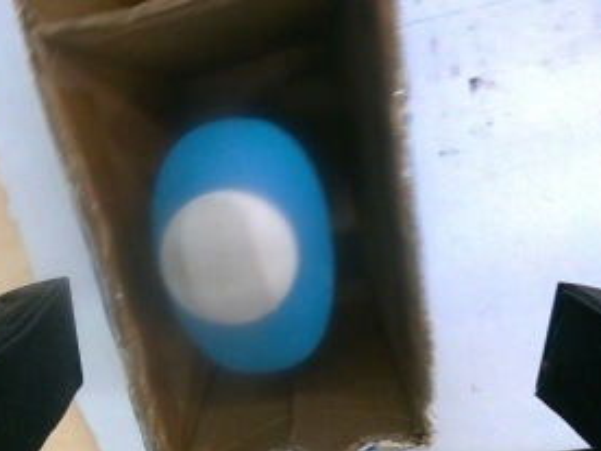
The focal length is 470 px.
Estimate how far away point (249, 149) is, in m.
0.13
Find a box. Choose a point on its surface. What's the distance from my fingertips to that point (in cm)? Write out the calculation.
Where the fingertips would meet: pixel (299, 293), depth ~ 11.4 cm
Box: pixel (229, 412), depth ~ 20.2 cm
Forward = object depth - fingertip depth = 20.2 - 11.4 = 8.8 cm
Right of the fingertips ~ -2.2 cm
Down from the fingertips ~ 5.7 cm
Total distance = sqrt(forward**2 + right**2 + down**2) = sqrt(8.8**2 + (-2.2)**2 + 5.7**2) = 10.7 cm
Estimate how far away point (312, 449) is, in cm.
16.3
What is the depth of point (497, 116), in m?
0.28
